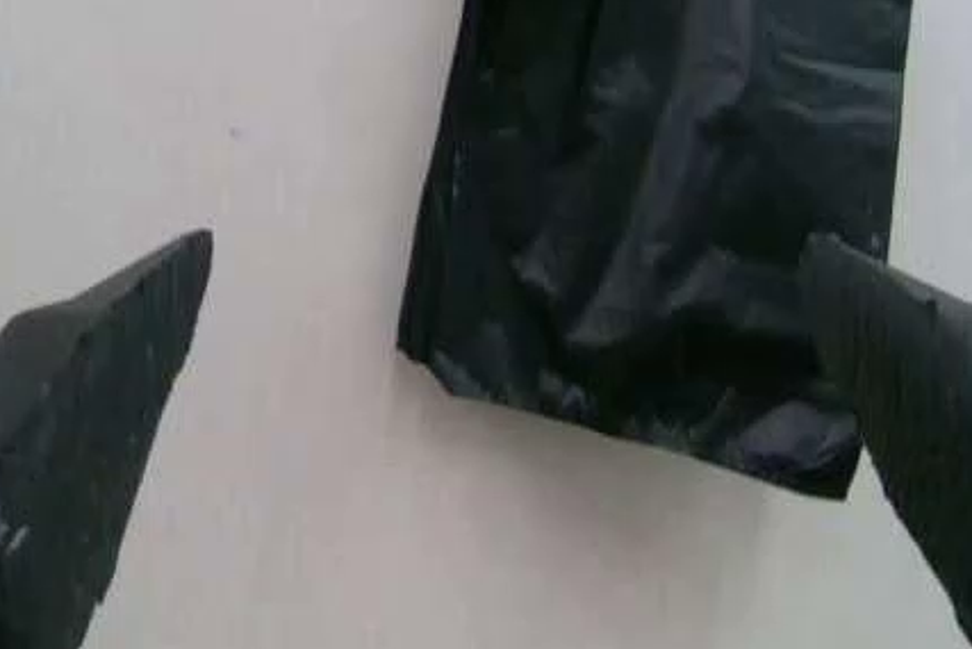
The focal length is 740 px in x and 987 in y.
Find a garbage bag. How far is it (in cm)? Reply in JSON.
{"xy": [672, 103], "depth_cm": 49.5}
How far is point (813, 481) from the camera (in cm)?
45.1
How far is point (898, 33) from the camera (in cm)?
45.7
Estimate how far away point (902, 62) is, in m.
0.452
